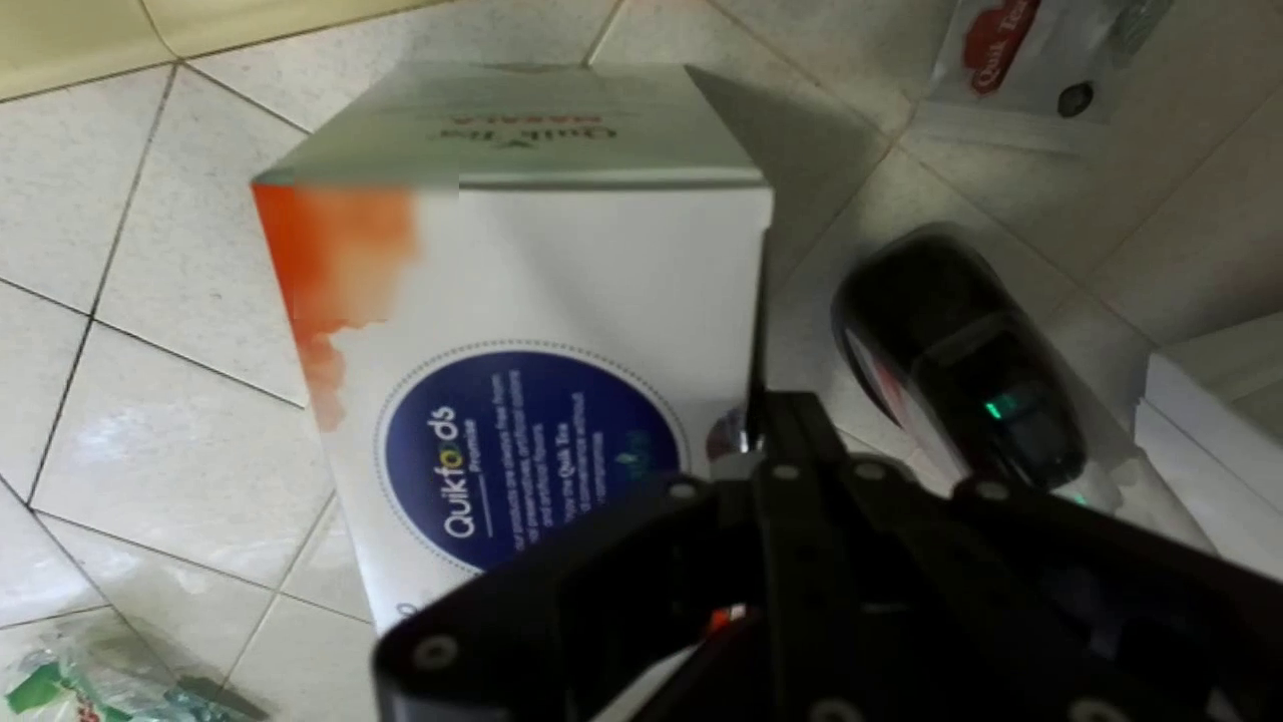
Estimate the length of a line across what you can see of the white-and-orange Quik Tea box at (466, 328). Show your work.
Actual size ≈ 9.2 cm
Opposite edges: (304, 375), (760, 245)
Size in the image = sqrt((760 - 304)^2 + (375 - 245)^2) = 474 px
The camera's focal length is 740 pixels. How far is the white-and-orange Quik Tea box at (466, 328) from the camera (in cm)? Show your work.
Distance from the camera = focal length * actual size / size in the image = 740 * 9.2 / 474 = 14.4 cm
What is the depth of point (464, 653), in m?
0.085
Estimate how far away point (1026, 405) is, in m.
0.215
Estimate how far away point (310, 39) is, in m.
0.234
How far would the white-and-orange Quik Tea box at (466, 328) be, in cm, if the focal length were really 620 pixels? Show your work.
Distance from the camera = focal length * actual size / size in the image = 620 * 9.2 / 474 = 12.0 cm
